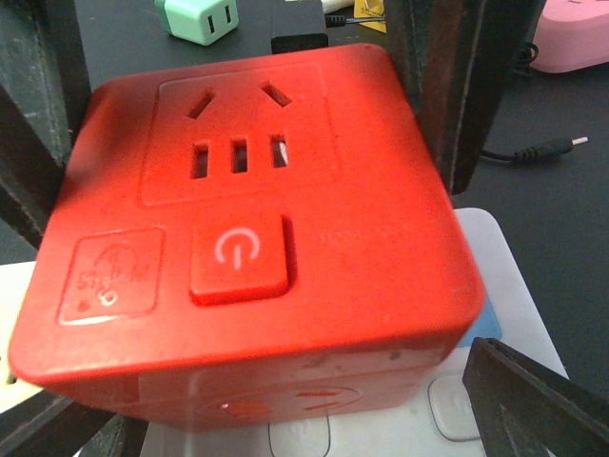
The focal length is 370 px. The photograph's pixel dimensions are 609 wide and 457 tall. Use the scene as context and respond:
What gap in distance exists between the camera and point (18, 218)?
2.25 inches

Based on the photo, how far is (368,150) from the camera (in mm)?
61

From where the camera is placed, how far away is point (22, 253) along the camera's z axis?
0.168 m

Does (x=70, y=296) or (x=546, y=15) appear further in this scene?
(x=546, y=15)

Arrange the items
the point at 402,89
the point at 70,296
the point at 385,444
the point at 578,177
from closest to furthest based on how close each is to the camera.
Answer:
the point at 70,296, the point at 402,89, the point at 385,444, the point at 578,177

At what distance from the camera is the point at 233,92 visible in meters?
0.069

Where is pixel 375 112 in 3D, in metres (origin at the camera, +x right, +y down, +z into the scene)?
(0.013, -0.021, 0.067)

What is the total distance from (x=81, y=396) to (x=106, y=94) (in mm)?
54

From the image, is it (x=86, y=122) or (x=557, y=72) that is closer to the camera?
(x=86, y=122)

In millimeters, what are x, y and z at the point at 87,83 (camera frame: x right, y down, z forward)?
(-42, -29, 73)

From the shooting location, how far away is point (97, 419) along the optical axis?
6.8 centimetres

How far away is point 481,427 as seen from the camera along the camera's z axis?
0.286 ft

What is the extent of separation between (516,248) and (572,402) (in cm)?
10.7

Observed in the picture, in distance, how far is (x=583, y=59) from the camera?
215mm

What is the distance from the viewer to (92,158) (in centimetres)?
6.2

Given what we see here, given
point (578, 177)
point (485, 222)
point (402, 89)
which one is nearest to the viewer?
point (402, 89)

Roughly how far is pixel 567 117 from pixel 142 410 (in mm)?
241

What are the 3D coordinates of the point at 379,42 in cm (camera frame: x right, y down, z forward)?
(5.5, -13.2, 26.1)

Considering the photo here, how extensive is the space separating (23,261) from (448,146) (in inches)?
7.23

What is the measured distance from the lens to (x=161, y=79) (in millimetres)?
73

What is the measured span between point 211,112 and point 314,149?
2.1 cm

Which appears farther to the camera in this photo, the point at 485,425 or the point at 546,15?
the point at 546,15
